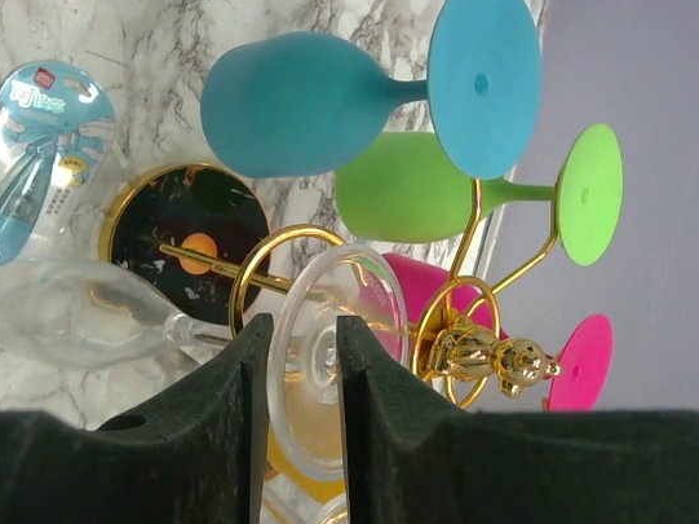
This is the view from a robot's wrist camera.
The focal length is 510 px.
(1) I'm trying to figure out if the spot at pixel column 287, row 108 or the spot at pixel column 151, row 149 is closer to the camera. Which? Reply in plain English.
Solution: The spot at pixel column 287, row 108 is in front.
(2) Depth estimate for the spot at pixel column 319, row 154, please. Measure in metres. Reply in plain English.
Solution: It's roughly 0.264 meters from the lens.
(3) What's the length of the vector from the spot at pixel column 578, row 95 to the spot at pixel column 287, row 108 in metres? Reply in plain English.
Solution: Close to 0.660 meters.
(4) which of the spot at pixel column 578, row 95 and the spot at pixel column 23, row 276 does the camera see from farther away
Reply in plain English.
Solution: It's the spot at pixel column 578, row 95.
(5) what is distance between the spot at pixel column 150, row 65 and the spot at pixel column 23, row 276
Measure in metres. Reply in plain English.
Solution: About 0.190 meters, straight-line.
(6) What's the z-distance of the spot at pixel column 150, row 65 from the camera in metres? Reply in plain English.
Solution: It's 0.401 meters away.
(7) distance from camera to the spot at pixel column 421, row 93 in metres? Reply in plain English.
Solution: Roughly 0.221 meters.
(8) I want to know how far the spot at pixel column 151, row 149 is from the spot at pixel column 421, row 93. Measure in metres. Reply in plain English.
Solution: Best guess: 0.274 meters.
